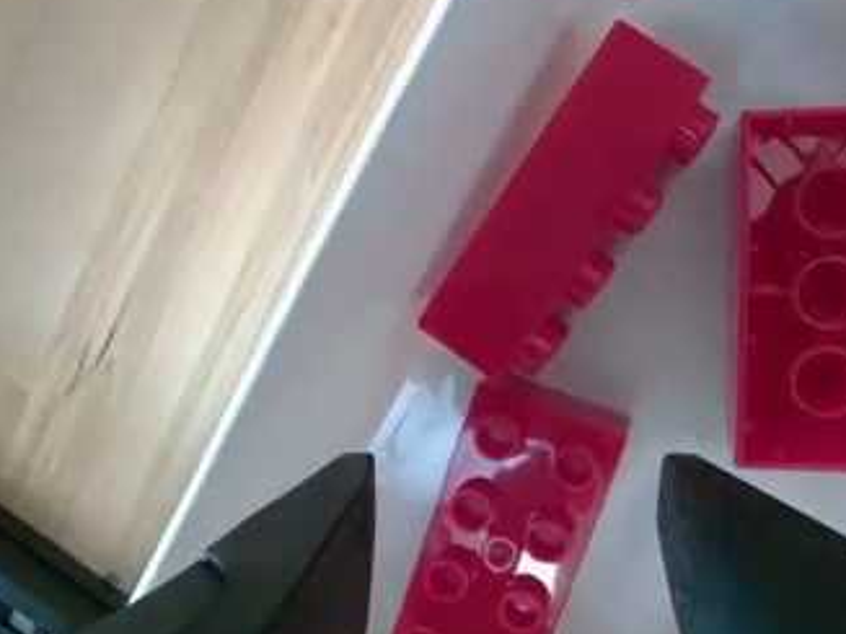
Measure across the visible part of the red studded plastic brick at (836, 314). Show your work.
Physical size ~ 6.2 cm
Edges: (834, 469), (840, 110)
Apparent size = sqrt((840 - 834)**2 + (469 - 110)**2) = 359 px
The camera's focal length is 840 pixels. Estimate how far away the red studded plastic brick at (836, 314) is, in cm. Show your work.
Depth = focal length * physical size / apparent size = 840 * 6.2 / 359 = 14.5 cm
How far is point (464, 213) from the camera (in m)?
0.157
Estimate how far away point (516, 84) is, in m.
0.147
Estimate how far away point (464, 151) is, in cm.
14.2
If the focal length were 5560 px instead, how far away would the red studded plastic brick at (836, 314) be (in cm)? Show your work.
Depth = focal length * physical size / apparent size = 5560 * 6.2 / 359 = 96.0 cm
